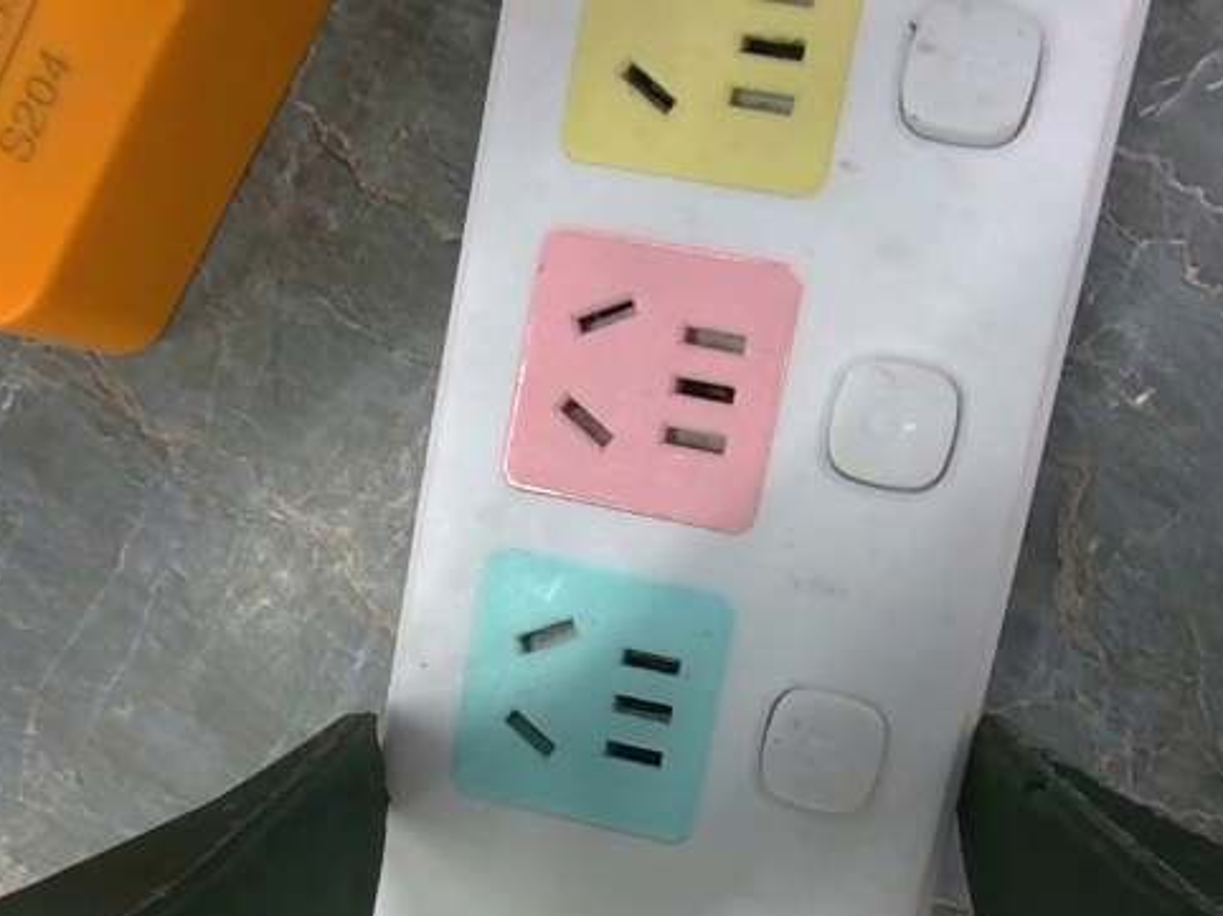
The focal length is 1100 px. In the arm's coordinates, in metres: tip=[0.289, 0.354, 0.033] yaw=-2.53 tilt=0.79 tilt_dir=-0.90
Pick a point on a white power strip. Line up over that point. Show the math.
White power strip: pixel (737, 508)
Where the gripper would land: (675, 735)
Gap right in the picture ≈ 0.008 m
Gap up in the picture ≈ 0.031 m
Picture right, in the arm's axes = (cos(yaw), sin(yaw)) = (cos(-2.53), sin(-2.53)) = (-0.819, -0.574)
Picture up, in the arm's axes = (-sin(yaw), cos(yaw)) = (0.574, -0.819)
Move = gap right × picture right + gap up × picture up = 0.008 × (-0.819, -0.574) + 0.031 × (0.574, -0.819) = (0.011, -0.030) m
New position = tip + move = (0.289, 0.354) + (0.011, -0.030) = (0.300, 0.324) m
Length of the move = √(0.011² + (-0.030)²) = 0.032 m
Lined up to begin with (within 0.02 m)? 0.032 ≥ 0.02, so no
